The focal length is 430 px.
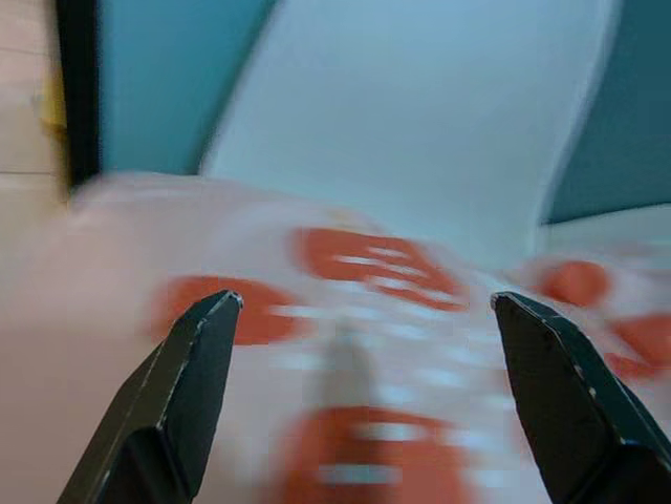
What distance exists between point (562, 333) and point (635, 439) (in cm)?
2.3

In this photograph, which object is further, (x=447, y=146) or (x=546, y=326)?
(x=447, y=146)

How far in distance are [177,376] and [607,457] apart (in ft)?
0.239

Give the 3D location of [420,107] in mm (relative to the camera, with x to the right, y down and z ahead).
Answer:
(77, -134, 401)

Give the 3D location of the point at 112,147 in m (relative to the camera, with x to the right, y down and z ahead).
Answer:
(-0.214, -0.097, 0.404)

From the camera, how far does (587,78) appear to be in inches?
16.93

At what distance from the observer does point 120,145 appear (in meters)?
0.405

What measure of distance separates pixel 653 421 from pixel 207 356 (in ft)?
0.264

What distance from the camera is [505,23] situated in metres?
0.384

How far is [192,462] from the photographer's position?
0.077 metres

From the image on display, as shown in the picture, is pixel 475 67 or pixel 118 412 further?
pixel 475 67

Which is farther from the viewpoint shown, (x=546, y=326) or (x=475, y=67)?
(x=475, y=67)

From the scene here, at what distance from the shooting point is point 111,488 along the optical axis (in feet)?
0.205

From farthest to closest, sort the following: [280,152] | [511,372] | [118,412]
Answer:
[280,152] → [511,372] → [118,412]

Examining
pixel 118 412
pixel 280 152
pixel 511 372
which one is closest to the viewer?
pixel 118 412

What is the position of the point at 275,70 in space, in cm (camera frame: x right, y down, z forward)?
(-4.9, -14.0, 33.3)

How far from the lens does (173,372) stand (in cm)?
7.7

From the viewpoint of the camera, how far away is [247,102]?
336 mm

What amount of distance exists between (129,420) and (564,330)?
81 millimetres

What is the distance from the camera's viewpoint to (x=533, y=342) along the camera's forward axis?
0.308 feet

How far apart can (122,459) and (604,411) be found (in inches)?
3.05

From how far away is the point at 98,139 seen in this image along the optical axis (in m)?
0.391
